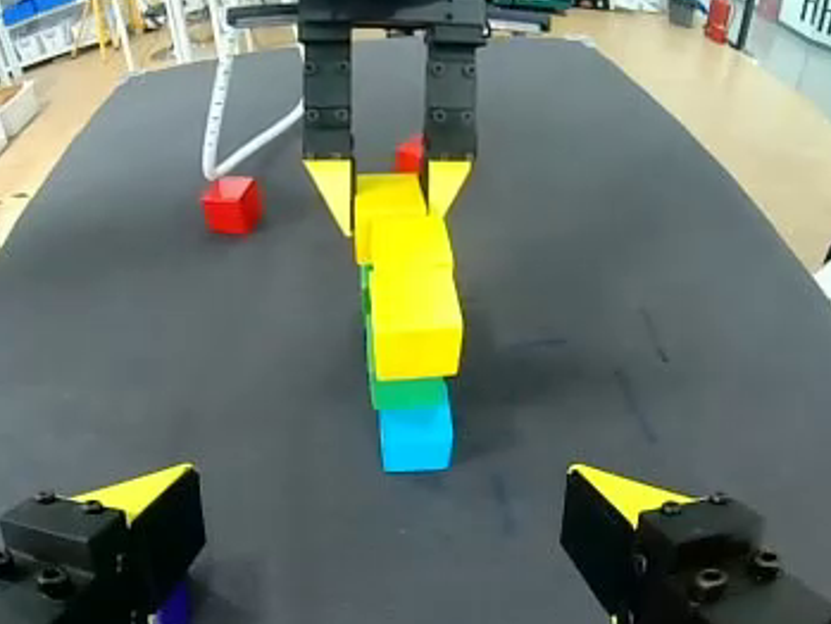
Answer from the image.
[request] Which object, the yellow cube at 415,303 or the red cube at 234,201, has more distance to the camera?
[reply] the red cube
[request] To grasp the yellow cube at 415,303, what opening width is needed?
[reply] 0.030 m
